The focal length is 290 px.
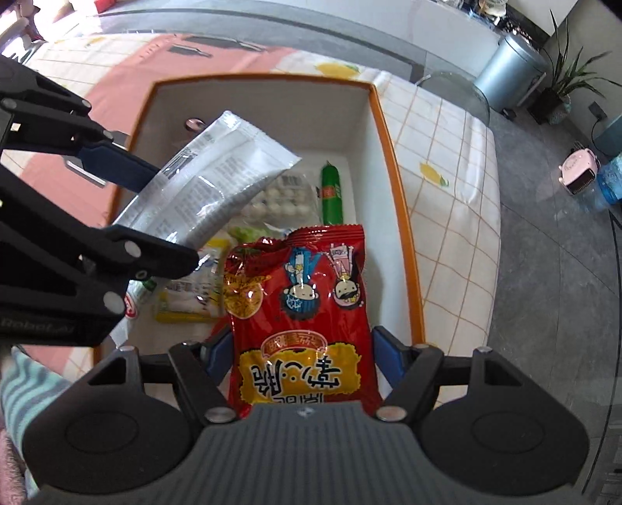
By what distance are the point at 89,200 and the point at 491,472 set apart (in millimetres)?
397

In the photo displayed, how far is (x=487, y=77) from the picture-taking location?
984 millimetres

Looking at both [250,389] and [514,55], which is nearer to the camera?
[250,389]

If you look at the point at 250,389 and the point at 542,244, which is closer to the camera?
the point at 250,389

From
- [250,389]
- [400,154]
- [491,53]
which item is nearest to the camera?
[250,389]

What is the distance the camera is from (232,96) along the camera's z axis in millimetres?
239

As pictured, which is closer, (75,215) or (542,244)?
(75,215)

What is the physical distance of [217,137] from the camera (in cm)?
14.3

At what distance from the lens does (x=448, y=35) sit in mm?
984

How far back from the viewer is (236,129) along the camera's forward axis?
5.69 inches

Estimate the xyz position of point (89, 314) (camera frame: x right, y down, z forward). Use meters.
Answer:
(-0.053, 0.013, 0.056)

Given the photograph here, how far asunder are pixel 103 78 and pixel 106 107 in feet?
0.323

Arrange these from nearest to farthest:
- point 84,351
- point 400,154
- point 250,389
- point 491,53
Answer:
point 250,389, point 84,351, point 400,154, point 491,53

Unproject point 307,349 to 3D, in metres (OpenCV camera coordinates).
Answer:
(0.000, 0.038, 0.124)

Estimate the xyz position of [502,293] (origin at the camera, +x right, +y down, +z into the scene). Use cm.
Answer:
(61.4, 10.1, 75.9)

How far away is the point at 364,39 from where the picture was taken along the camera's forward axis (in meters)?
1.071

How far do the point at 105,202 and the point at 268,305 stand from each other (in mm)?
277

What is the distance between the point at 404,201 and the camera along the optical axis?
193 mm

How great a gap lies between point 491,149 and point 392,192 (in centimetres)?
33.4

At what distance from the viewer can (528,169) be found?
3.181 ft

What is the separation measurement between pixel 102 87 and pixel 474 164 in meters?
0.610

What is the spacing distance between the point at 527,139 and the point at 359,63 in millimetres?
911

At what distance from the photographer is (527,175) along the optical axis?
95.3cm
